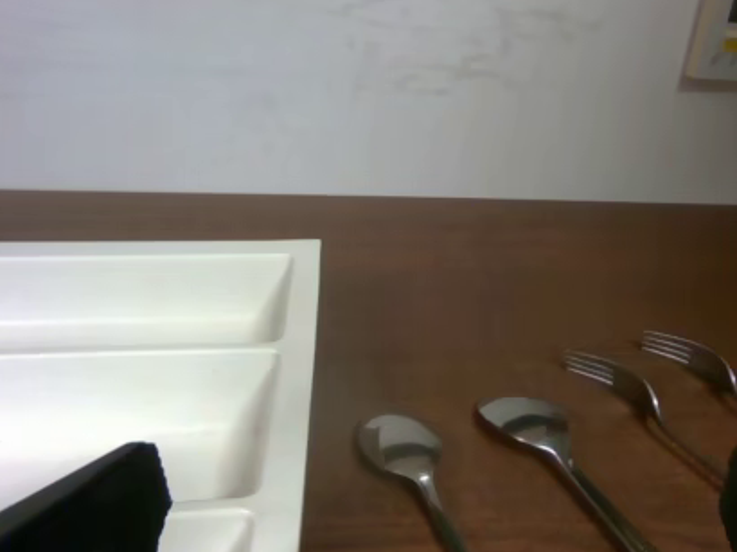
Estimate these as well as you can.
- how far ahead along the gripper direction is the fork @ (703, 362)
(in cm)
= 26.5
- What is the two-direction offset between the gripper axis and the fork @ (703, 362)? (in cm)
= 18.2 right / 16.0 down
